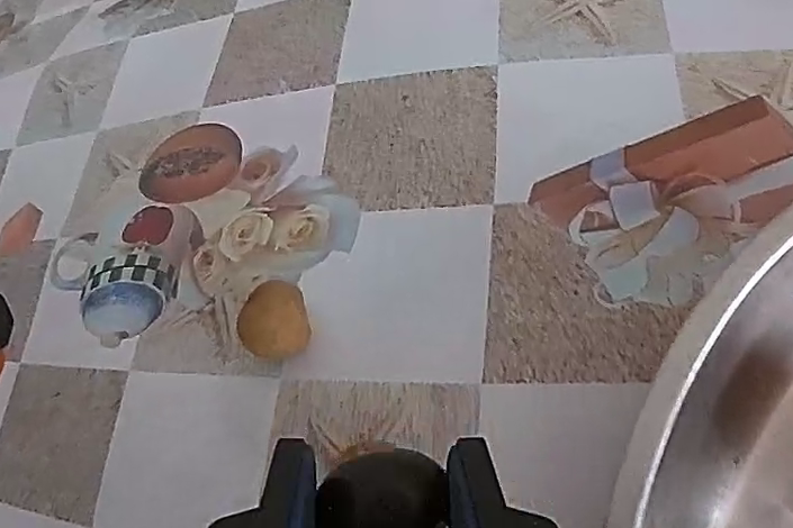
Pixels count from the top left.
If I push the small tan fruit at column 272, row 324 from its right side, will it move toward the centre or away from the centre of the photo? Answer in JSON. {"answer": "away from the centre"}
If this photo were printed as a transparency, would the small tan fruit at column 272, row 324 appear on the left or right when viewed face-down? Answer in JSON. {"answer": "right"}
